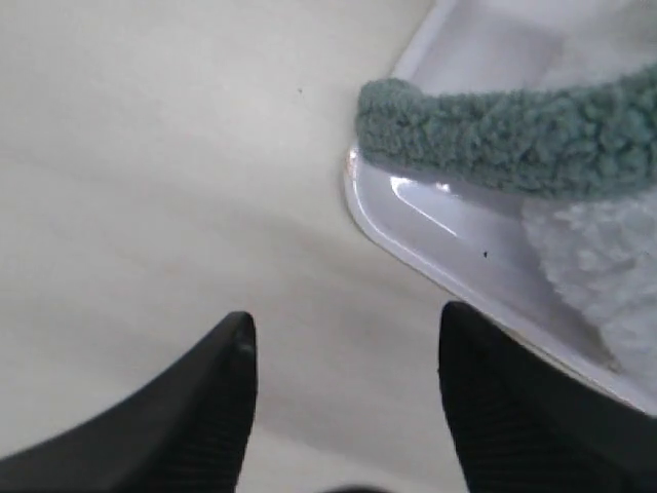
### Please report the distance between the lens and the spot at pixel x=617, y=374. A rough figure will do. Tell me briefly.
Somewhere near 22 centimeters.

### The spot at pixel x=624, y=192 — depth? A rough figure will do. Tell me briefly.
Somewhere near 11 centimeters.

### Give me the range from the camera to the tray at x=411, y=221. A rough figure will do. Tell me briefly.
About 21 centimeters.

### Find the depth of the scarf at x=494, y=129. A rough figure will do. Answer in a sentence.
The scarf at x=494, y=129 sits about 12 centimeters away.

